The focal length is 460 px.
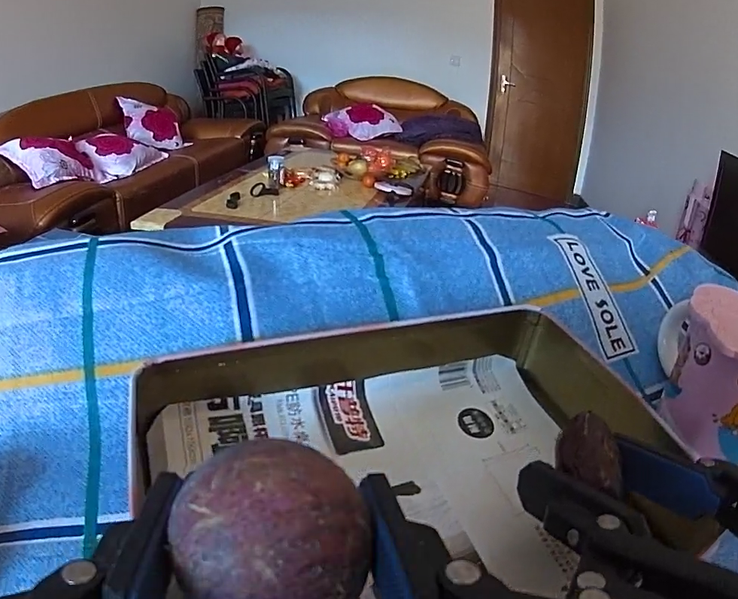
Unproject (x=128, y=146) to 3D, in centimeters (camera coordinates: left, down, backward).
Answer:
(119.8, -84.6, -208.2)

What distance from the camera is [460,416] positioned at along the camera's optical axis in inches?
8.56

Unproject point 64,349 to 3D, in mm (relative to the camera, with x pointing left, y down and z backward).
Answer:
(143, 20, -183)

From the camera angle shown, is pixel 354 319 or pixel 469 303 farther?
pixel 469 303

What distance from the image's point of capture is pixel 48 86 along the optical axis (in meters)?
2.119

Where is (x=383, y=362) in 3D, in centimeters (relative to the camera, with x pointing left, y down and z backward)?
(-0.7, 2.9, -21.5)

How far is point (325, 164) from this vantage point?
76.79 inches

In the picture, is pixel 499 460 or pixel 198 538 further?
pixel 499 460

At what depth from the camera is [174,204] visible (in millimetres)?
1448

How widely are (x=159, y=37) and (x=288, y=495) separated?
13.309 feet

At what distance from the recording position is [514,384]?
24.2 centimetres

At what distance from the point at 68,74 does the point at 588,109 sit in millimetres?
4054

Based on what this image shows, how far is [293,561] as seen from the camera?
0.071 meters

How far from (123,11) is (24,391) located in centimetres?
363.9

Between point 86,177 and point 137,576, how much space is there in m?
2.215

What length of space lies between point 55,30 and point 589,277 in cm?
316.4

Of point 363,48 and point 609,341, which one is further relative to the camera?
point 363,48

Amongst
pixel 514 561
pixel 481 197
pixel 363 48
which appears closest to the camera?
pixel 514 561

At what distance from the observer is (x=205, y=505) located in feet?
0.243

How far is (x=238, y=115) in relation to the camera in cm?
342.5

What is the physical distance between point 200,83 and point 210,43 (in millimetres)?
380

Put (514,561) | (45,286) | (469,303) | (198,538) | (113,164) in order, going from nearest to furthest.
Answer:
(198,538) < (514,561) < (45,286) < (469,303) < (113,164)

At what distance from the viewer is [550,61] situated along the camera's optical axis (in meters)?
3.444
